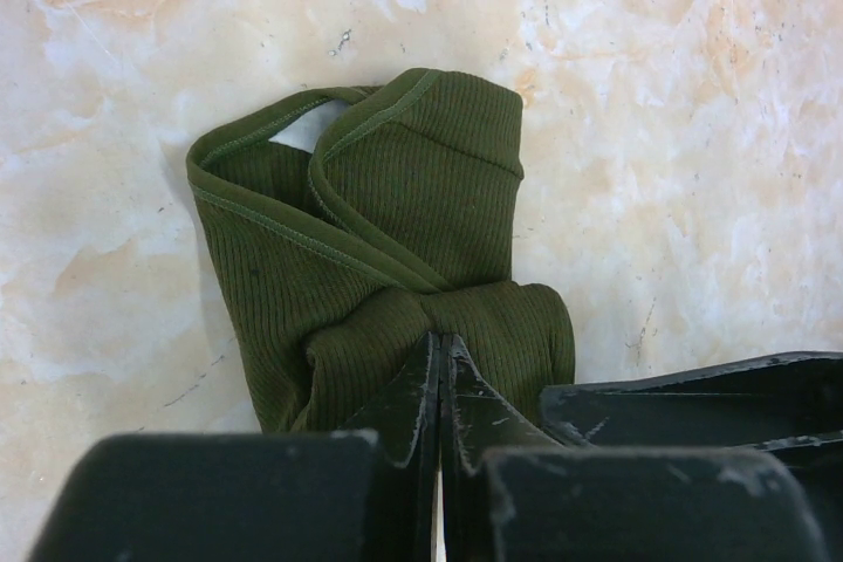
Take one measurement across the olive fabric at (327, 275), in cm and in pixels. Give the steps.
Physical size ≈ 9.5 cm
Opposite edges: (225, 298), (511, 234)
Size in pixels = sqrt((511 - 225)^2 + (298 - 234)^2) = 293 px
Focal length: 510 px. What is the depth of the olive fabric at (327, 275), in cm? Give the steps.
Distance = focal length * physical size / size in pixels = 510 * 9.5 / 293 = 16.5 cm
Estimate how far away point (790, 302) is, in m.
0.284
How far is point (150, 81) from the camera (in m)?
0.134
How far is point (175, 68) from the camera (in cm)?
13.7
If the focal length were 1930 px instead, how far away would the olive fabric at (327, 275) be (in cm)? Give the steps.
Distance = focal length * physical size / size in pixels = 1930 * 9.5 / 293 = 62.6 cm
